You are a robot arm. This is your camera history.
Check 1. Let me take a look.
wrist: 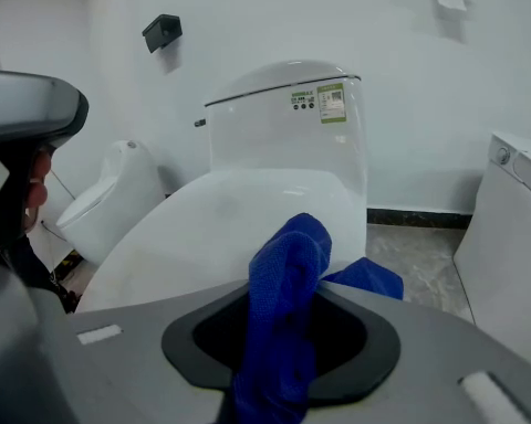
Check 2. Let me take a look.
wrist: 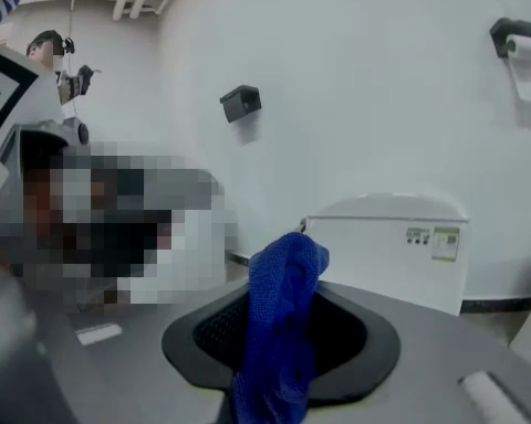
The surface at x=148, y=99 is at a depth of 116.5 cm.
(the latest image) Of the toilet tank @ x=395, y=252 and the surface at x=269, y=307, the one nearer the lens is the surface at x=269, y=307.
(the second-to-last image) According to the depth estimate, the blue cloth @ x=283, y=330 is 8.8 cm from the camera.
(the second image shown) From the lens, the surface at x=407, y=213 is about 26.5 cm away.
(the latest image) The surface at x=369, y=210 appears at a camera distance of 31.6 cm.
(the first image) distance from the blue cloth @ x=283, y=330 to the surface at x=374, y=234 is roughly 73.1 cm
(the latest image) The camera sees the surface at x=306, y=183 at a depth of 71.3 cm.
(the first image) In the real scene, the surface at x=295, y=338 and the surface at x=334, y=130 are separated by 32.0 cm, point to point.
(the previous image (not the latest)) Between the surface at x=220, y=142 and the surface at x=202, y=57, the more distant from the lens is the surface at x=202, y=57.
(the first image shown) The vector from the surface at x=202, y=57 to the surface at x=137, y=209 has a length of 83.1 cm.
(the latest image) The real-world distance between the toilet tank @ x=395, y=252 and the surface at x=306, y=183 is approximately 48.2 cm.
